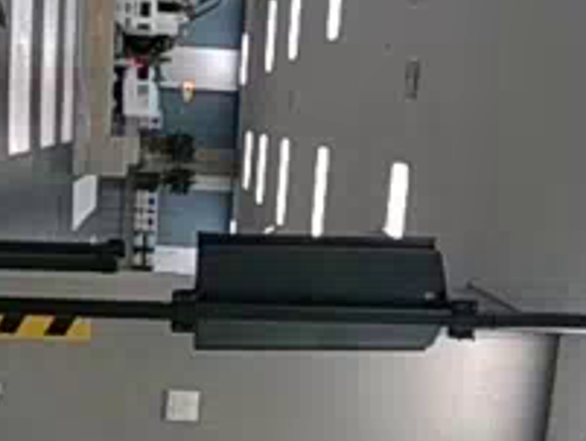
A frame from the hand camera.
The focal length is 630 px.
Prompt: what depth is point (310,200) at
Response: 7.172 m.

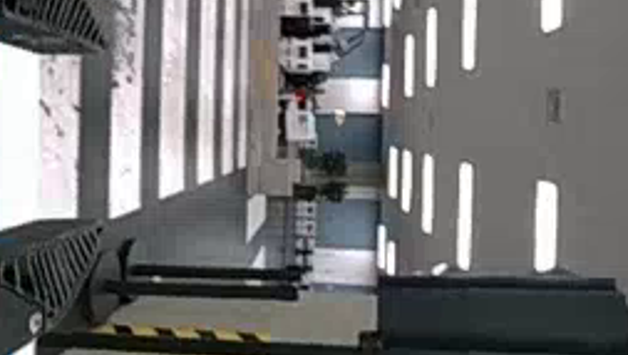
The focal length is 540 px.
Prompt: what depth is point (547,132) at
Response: 4.189 m.

